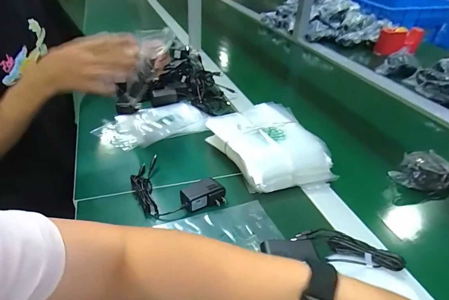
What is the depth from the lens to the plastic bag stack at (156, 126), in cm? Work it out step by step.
Edges: (100, 141), (208, 115)
Real span across the view ~ 26.7 cm
Span in the image = sqrt((208 - 100)**2 + (141 - 115)**2) = 111 px
Focal length ~ 310 px
Distance = focal length * real span / span in the image = 310 * 26.7 / 111 = 74.6 cm
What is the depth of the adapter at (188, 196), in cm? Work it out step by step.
Edges: (131, 188), (225, 188)
Real span across the view ~ 17.3 cm
Span in the image = 225 - 131 = 94 px
Distance = focal length * real span / span in the image = 310 * 17.3 / 94 = 57.1 cm
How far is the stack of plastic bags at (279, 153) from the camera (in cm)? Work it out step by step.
Edges: (206, 142), (323, 142)
Real span across the view ~ 23.5 cm
Span in the image = 323 - 206 = 117 px
Distance = focal length * real span / span in the image = 310 * 23.5 / 117 = 62.3 cm
